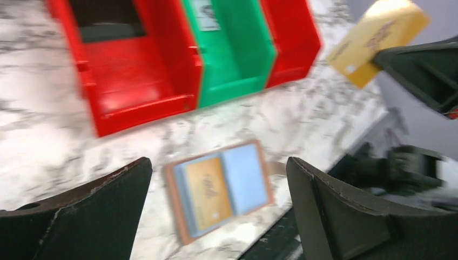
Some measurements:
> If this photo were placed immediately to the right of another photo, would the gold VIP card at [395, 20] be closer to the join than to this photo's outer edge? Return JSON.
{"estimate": "no"}
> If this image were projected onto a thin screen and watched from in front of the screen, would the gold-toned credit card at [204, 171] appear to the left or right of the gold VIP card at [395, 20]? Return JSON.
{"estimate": "left"}
